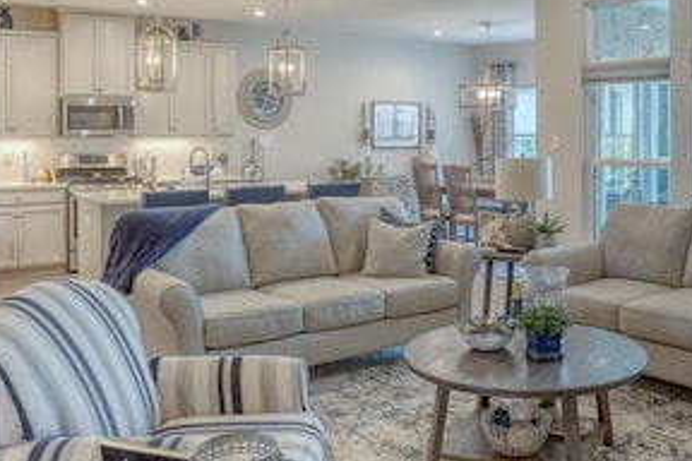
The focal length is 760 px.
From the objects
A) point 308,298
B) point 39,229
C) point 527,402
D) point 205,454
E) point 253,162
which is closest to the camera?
point 205,454

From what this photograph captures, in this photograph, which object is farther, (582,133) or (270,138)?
(270,138)

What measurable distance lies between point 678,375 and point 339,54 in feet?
24.4

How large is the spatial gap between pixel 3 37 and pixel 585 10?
566 cm

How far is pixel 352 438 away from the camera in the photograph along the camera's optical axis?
11.7 feet

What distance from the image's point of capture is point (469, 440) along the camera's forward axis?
10.7ft

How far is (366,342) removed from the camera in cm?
437

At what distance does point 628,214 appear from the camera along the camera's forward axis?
4.60 metres

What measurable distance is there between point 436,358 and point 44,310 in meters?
1.49

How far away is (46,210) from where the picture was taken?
7.98 m

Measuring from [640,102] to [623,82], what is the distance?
21 cm

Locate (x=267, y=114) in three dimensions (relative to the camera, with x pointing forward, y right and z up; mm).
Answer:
(9614, -950, 1490)

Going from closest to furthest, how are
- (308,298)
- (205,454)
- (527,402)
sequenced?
(205,454)
(527,402)
(308,298)

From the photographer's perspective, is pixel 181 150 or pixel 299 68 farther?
pixel 181 150

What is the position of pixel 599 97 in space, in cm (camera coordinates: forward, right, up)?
(609, 213, 111)

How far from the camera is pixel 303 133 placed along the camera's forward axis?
1001 cm

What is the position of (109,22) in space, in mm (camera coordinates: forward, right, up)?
(8283, -2506, 2255)

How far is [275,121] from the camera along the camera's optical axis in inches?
382

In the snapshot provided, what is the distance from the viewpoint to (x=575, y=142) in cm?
622

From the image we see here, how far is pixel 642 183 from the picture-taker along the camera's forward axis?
5.84m

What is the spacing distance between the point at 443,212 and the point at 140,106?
3564 millimetres

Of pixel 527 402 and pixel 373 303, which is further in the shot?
pixel 373 303

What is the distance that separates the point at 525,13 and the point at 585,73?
8.75 feet
